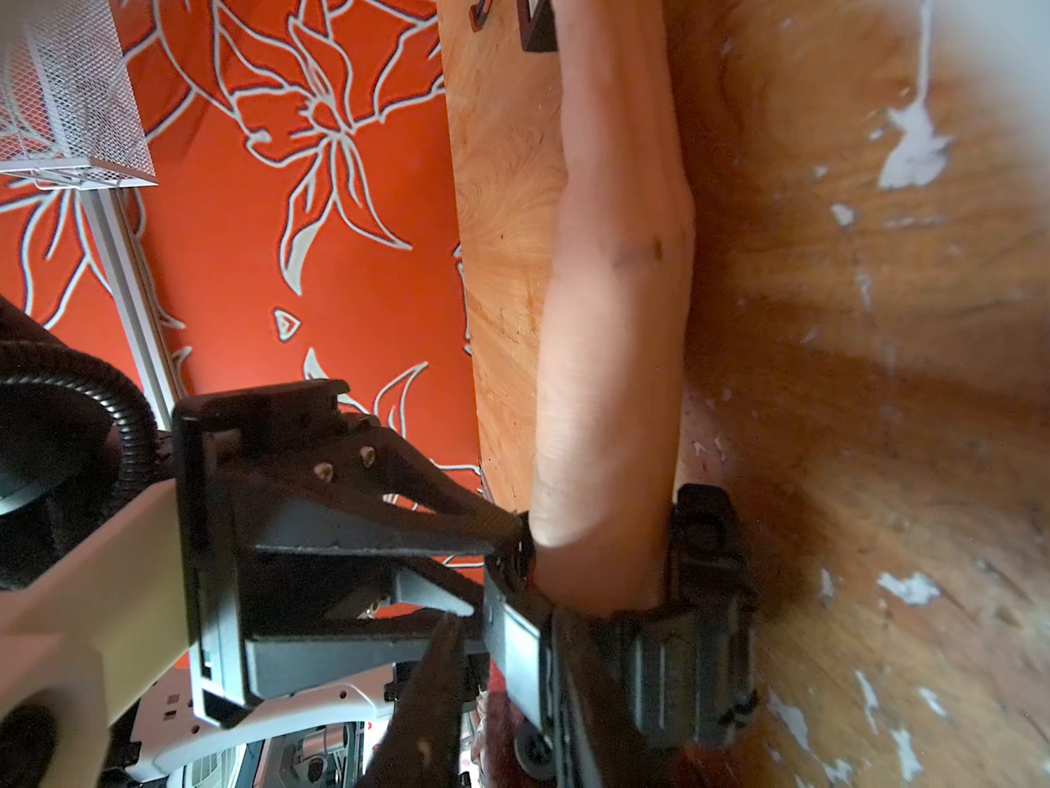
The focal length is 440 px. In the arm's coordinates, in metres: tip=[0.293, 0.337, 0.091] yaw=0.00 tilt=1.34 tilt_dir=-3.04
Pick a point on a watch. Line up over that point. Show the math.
Watch: pixel (702, 614)
Spot straight below the gripper: (652, 602)
Error right in the image ≈ 0.005 m
Error up in the image ≈ 0.001 m
Image right, in the arm's axes = (cos(yaw), sin(yaw)) = (cos(0.00), sin(0.00)) = (1.000, 0.000)
Image up, in the arm's axes = (-sin(yaw), cos(yaw)) = (0.000, 1.000)
Move = error right × image right + error up × image up = 0.005 × (1.000, 0.000) + 0.001 × (0.000, 1.000) = (0.005, 0.001) m
Goal = tip + move = (0.293, 0.337) + (0.005, 0.001) = (0.298, 0.338) m
Length of the move = √(0.005² + 0.001²) = 0.005 m
Already lined up (within 0.02 m)? 0.005 < 0.02, so yes
